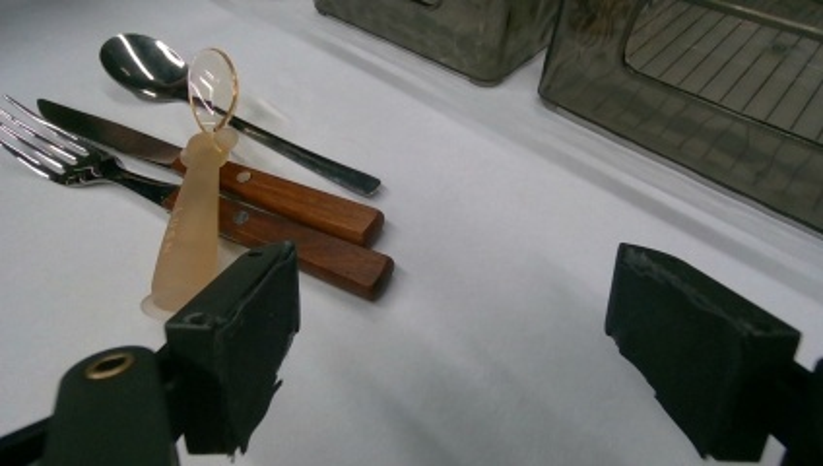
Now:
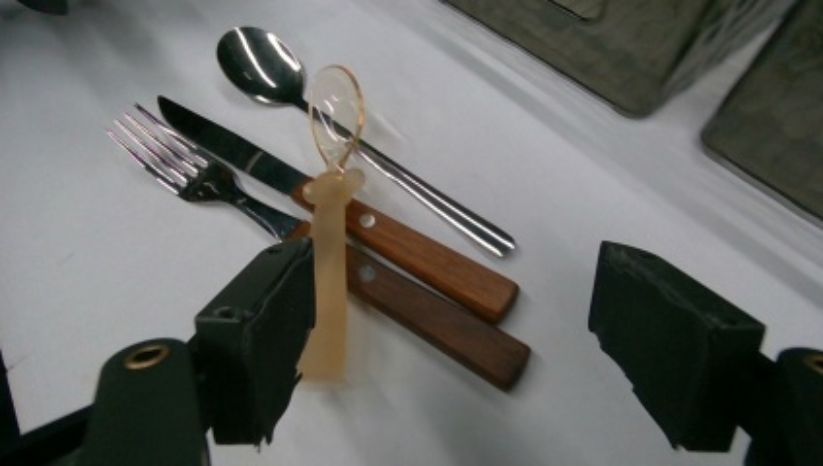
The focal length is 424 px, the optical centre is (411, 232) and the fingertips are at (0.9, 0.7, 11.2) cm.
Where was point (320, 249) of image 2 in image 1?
[190, 196]
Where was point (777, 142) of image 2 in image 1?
[592, 89]
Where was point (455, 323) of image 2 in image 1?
[322, 245]
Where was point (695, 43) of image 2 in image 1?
[517, 18]
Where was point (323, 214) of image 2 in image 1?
[193, 171]
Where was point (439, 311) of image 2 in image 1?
[308, 239]
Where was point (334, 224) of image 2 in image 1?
[206, 178]
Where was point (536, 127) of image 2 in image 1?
[404, 99]
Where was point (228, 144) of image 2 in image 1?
[110, 133]
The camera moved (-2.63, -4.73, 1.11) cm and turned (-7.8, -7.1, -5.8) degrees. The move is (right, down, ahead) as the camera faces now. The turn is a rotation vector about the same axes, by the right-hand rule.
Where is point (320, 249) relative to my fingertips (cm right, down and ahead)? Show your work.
Match in image 1: (190, 196)
Lens distortion: small
Without the rotation = (190, 196) rotated by (7.8, 7.1, 5.8) degrees = (256, 121)
Disparity in y = 121 - 249 = -128 px
Pixels from centre = 121 - 232 = -111 px
Depth = (focal length * move down - pixels from centre * move ahead) / disparity = (424 * (-4.73) - (-111) * 1.11) / (-128) = (-2005.52 - (-123.21)) / (-128) = -1882.31 / (-128) = 14.7 cm
Right of the camera = (x - centre x) * depth / focal length = (320 - 411) * 14.7 / 424 = -3.2 cm
Down from the camera = (y - centre y) * depth / focal length = (249 - 232) * 14.7 / 424 = 0.6 cm
Offset = (right, down, depth) - fingertips = (-3.2, 0.6, 14.7) - (0.9, 0.7, 11.2) = (-4.1, -0.1, 3.5) cm
Between the fingers? no
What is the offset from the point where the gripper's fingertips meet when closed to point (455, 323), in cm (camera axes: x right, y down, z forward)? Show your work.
Match in image 1: (322, 245)
Lens distortion: small
Without the rotation = (322, 245) rotated by (7.8, 7.1, 5.8) degrees = (377, 181)
Disparity in y = 181 - 323 = -142 px
Pixels from centre = 181 - 232 = -51 px
Depth = (focal length * move down - pixels from centre * move ahead) / disparity = (424 * (-4.73) - (-51) * 1.11) / (-142) = (-2005.52 - (-56.61)) / (-142) = -1948.91 / (-142) = 13.7 cm
Right of the camera = (x - centre x) * depth / focal length = (455 - 411) * 13.7 / 424 = 1.4 cm
Down from the camera = (y - centre y) * depth / focal length = (323 - 232) * 13.7 / 424 = 2.9 cm
Offset = (right, down, depth) - fingertips = (1.4, 2.9, 13.7) - (0.9, 0.7, 11.2) = (0.5, 2.2, 2.5) cm
Between the fingers? no
